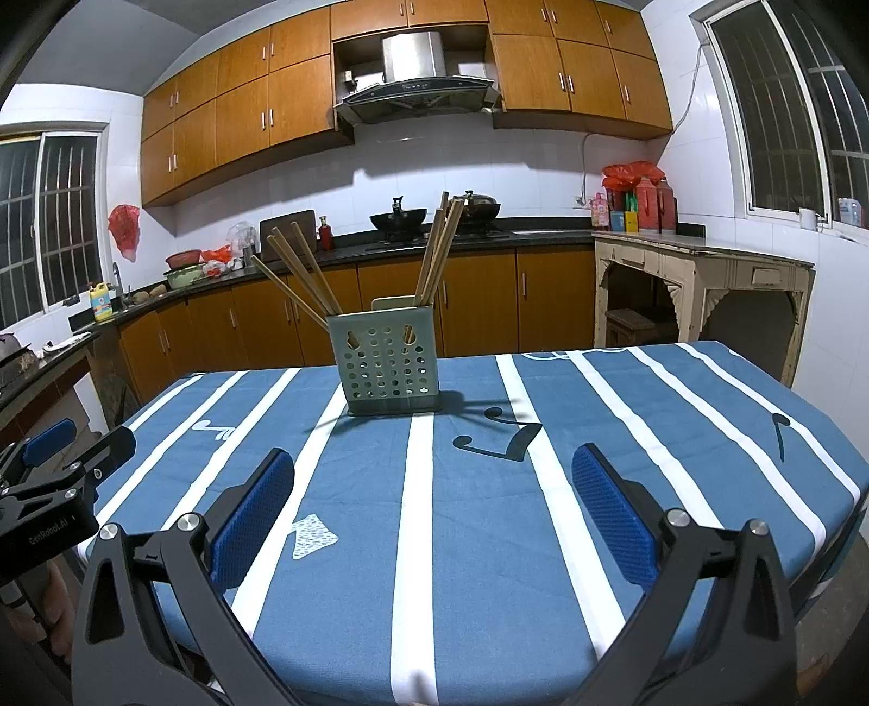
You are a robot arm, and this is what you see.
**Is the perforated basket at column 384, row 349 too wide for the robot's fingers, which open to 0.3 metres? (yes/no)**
no

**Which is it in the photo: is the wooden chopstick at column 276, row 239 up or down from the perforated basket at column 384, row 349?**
up

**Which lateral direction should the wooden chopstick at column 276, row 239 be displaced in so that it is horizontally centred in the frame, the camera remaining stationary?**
right

